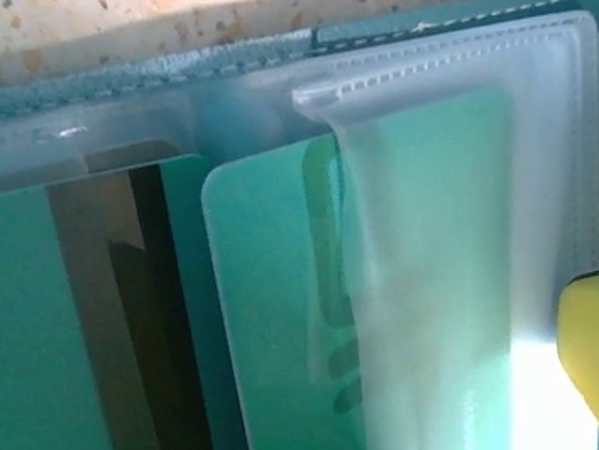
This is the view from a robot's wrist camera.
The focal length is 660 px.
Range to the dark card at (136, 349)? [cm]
~8.2cm
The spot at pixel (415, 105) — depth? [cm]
~9.2cm
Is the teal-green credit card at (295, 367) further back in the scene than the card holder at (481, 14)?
no
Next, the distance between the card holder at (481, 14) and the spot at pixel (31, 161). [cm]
~6.8cm
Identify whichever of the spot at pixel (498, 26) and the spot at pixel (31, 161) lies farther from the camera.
the spot at pixel (498, 26)
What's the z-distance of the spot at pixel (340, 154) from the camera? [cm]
~8.5cm
